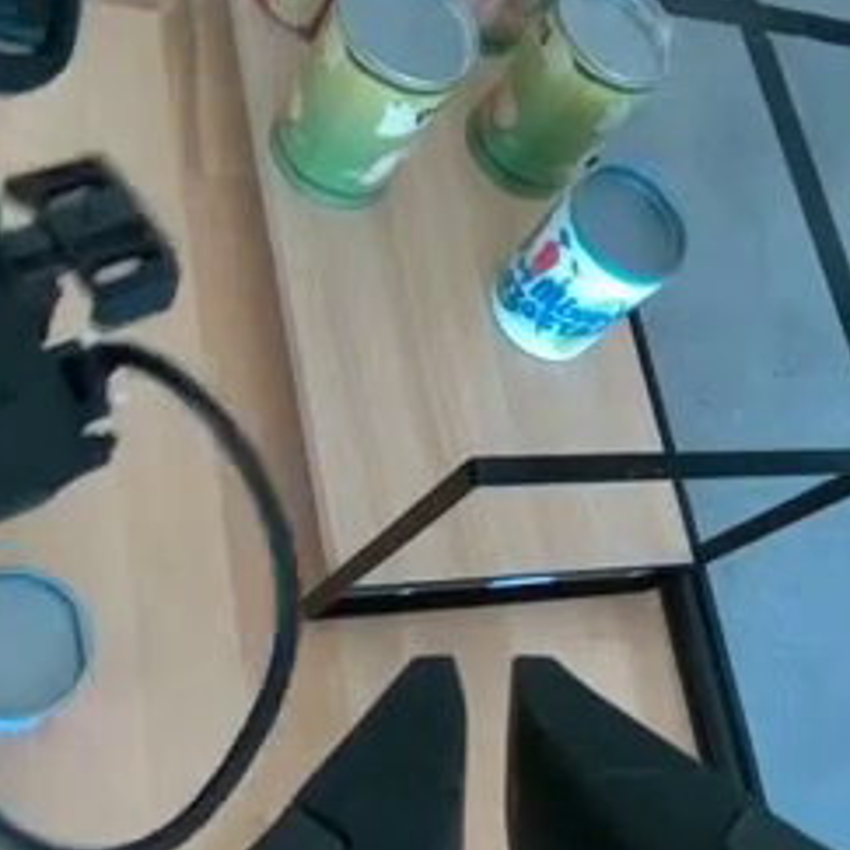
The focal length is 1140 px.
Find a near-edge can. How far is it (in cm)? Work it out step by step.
Position in the image: (589, 61)
Edge pixels: (522, 43), (614, 123)
Span in pixels = sqrt((614 - 522)**2 + (123 - 43)**2) = 122 px
Physical span ~ 6.1 cm
Distance from the camera = focal length * physical span / span in pixels = 1140 * 6.1 / 122 = 57.0 cm
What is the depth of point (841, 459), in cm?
46.0
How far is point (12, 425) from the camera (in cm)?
27.1
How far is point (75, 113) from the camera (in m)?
0.594
